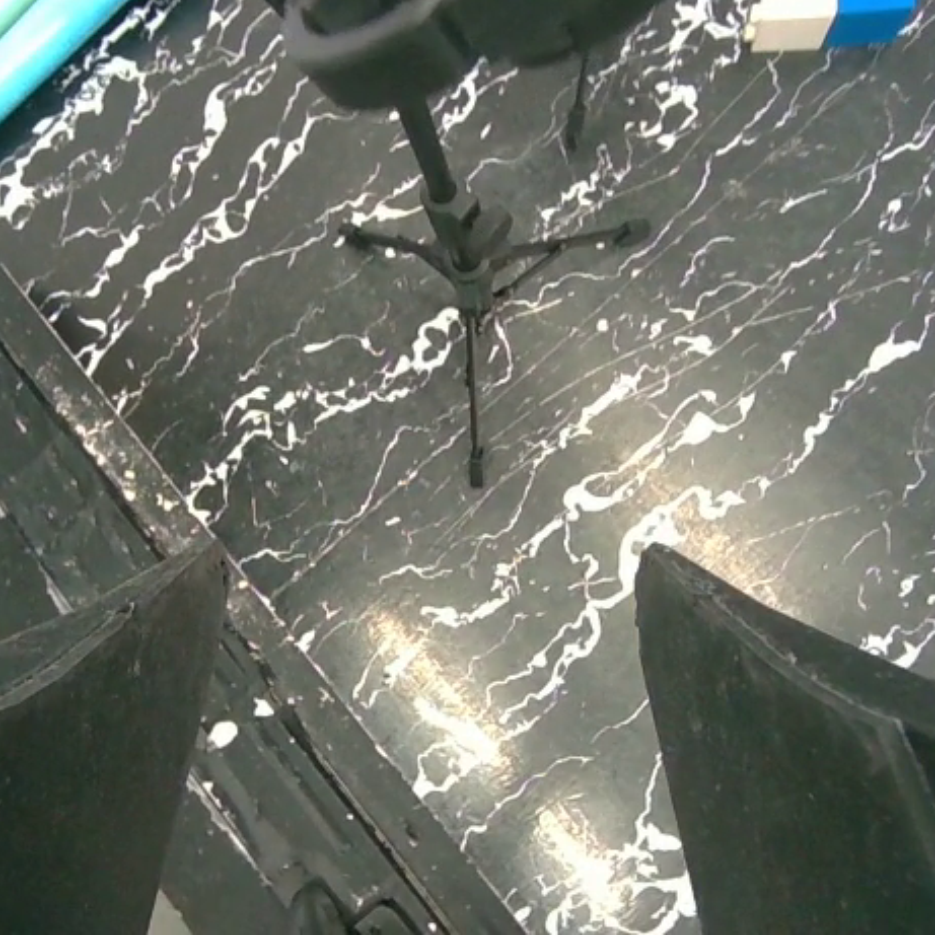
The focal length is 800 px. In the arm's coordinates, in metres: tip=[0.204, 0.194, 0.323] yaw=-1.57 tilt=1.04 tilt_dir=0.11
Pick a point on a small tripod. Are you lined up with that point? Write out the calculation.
Small tripod: at (467, 254)
Going straight down, the gripper lands at: (528, 581)
Offset right in the image: about -0.016 m
Offset up in the image: about 0.139 m
Image right, in the arm's axes = (cos(yaw), sin(yaw)) = (cos(-1.57), sin(-1.57)) = (0.001, -1.000)
Image up, in the arm's axes = (-sin(yaw), cos(yaw)) = (1.000, 0.001)
Move = offset right * image right + offset up * image up = -0.016 * (0.001, -1.000) + 0.139 * (1.000, 0.001) = (0.139, 0.016) m
Goal = tip + move = (0.204, 0.194) + (0.139, 0.016) = (0.343, 0.210) m
Length of the move = sqrt(0.139^2 + 0.016^2) = 0.140 m
Lined up (within 0.02 m)? 0.140 >= 0.02, so no
